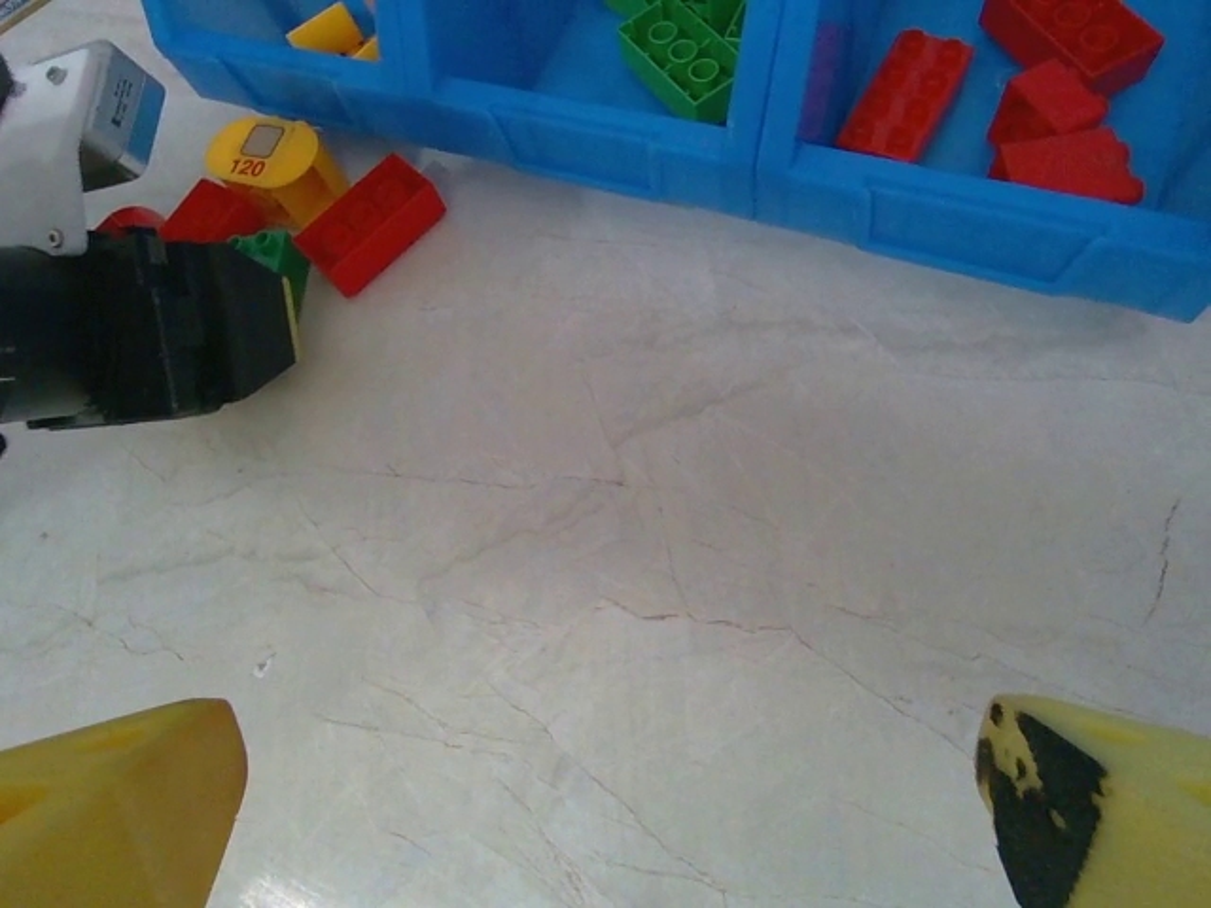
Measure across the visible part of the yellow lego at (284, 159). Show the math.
True size ≈ 4.4 cm
Edges: (252, 199), (310, 127)
Apparent size = √((310 − 252)² + (199 − 127)²) = 92 px
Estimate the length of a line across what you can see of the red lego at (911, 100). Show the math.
True size ≈ 3.2 cm
Edges: (874, 79), (941, 117)
Apparent size = √((941 − 874)² + (117 − 79)²) = 77 px
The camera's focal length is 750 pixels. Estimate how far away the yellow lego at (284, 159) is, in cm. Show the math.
Depth = focal length × true size ÷ apparent size = 750 × 4.4 ÷ 92 = 35.9 cm
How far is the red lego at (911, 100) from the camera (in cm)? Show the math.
Depth = focal length × true size ÷ apparent size = 750 × 3.2 ÷ 77 = 31.2 cm
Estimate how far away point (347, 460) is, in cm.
32.0
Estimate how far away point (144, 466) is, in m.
0.341
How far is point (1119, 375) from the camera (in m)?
0.267
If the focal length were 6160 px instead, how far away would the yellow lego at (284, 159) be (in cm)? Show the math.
Depth = focal length × true size ÷ apparent size = 6160 × 4.4 ÷ 92 = 294.6 cm
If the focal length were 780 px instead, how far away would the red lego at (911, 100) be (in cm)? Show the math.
Depth = focal length × true size ÷ apparent size = 780 × 3.2 ÷ 77 = 32.4 cm
